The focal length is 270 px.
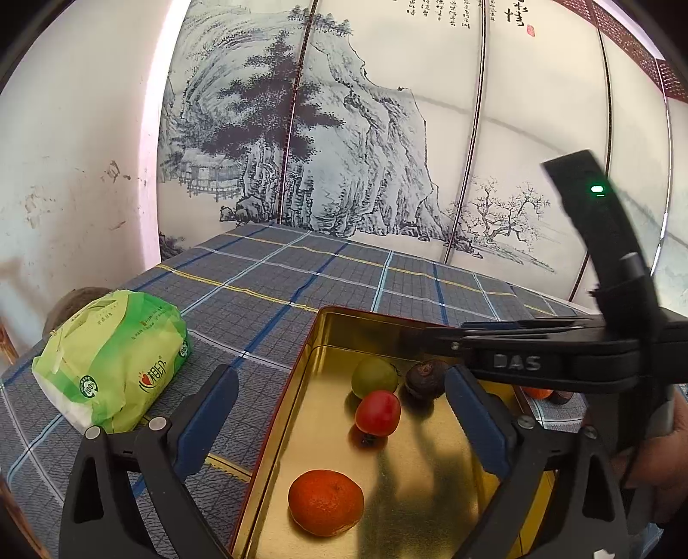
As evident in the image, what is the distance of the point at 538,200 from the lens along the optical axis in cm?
58.6

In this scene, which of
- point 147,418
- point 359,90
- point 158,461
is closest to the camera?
point 158,461

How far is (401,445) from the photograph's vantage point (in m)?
0.175

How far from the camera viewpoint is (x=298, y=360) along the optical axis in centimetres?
17.3

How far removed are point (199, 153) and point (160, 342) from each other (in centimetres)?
73.5

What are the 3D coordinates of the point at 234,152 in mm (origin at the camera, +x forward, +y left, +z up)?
(649, 314, 408)

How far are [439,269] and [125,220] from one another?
3.343 ft

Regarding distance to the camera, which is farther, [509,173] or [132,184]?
[132,184]

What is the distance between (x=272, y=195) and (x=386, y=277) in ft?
1.449

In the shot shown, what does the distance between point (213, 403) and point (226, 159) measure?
780mm

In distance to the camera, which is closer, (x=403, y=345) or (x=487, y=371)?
(x=487, y=371)

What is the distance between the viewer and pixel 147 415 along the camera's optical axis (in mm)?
146

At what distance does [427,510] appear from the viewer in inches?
4.87

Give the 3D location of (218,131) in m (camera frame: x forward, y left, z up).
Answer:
(0.619, 0.368, 0.477)

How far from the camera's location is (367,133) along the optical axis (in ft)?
1.980

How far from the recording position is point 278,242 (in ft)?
1.811

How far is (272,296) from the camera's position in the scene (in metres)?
0.345
